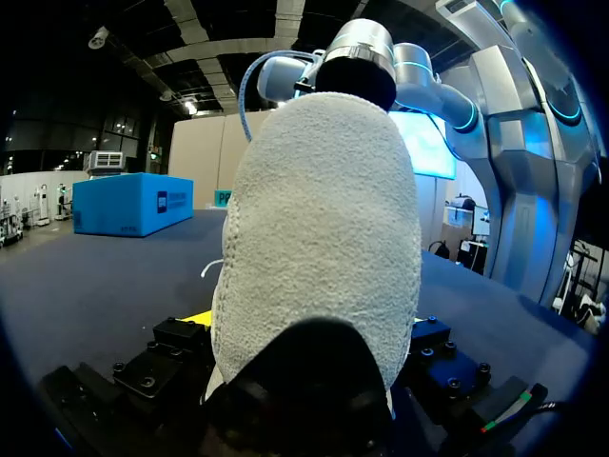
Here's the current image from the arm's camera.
[request] please estimate depth for point x=228, y=181
(in centimetres)
[reply] 226.2cm
[request] Give me the range from the camera to point x=422, y=107. (in centimetres)
[reply] 37.8cm
[request] how far apart point x=197, y=138 and point x=443, y=210
(in centimetres)
[reply] 361.4cm
